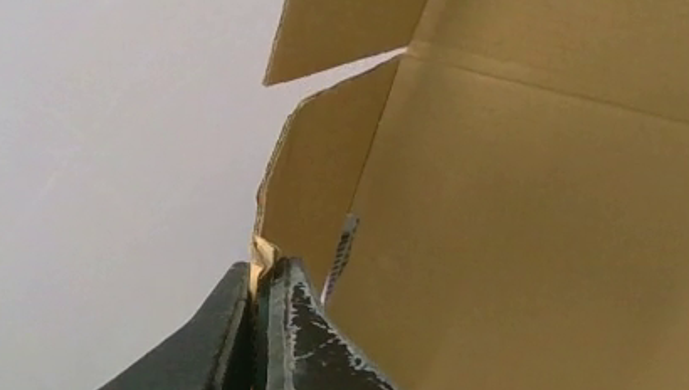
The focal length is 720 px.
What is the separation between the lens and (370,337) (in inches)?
10.45

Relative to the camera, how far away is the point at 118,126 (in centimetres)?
49.8

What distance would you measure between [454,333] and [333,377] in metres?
0.188

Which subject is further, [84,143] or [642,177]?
[84,143]

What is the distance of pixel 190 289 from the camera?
0.576 metres

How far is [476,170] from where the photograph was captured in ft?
0.776

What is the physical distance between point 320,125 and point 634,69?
103 millimetres

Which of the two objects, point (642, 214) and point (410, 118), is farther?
point (642, 214)

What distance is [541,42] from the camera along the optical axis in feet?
0.710

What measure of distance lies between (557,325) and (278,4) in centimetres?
35.0

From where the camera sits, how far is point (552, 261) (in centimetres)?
25.7

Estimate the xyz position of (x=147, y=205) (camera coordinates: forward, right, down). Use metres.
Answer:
(0.532, -0.147, 0.008)

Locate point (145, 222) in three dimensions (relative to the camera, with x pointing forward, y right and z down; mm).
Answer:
(535, -149, 20)

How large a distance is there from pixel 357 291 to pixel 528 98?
88mm

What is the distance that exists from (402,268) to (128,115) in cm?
31.2

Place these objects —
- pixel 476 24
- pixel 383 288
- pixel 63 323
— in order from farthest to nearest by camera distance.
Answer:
pixel 63 323
pixel 383 288
pixel 476 24

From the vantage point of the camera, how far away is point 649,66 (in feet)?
0.732

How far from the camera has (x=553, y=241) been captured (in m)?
0.253

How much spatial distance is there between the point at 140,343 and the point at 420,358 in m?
0.353

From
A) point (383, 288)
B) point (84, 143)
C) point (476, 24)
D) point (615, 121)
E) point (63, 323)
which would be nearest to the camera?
point (476, 24)

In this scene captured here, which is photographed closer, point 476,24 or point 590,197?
point 476,24

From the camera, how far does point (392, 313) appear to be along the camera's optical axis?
0.262m

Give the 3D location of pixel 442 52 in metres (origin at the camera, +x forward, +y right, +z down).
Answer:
(0.215, 0.029, -0.042)
